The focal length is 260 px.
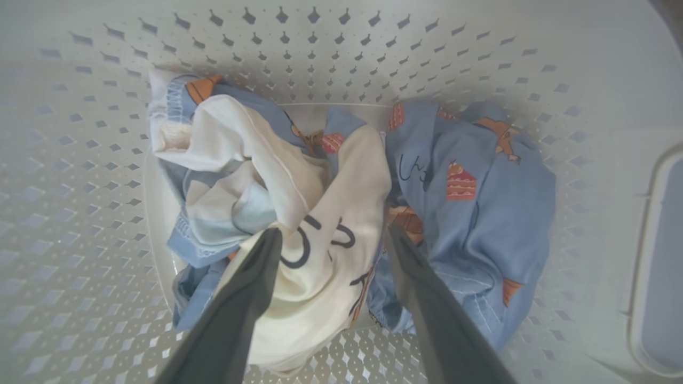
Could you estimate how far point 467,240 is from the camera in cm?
12.7

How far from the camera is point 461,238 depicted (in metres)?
0.13

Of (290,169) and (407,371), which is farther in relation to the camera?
(407,371)

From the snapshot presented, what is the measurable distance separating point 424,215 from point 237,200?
0.10 metres

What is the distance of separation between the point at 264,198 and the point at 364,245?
0.06 m

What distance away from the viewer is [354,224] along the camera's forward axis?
0.14 meters

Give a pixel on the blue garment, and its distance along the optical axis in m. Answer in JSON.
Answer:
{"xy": [480, 213], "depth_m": 0.127}

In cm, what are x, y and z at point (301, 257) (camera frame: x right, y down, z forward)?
(-1.8, 3.2, 11.8)

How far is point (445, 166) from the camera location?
0.15m

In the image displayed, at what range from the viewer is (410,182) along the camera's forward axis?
6.36 inches

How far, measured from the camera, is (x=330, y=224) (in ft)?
0.41

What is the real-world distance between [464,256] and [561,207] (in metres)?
0.06

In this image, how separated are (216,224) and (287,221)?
43mm

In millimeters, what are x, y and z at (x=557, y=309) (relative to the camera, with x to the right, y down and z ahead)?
(124, 71, 146)

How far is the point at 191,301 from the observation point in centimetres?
17.5

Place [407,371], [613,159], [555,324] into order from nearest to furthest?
[613,159], [555,324], [407,371]

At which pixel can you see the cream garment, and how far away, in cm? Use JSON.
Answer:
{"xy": [342, 176], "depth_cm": 13.8}

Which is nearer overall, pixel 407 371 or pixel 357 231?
pixel 357 231

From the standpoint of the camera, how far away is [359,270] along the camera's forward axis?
0.446ft
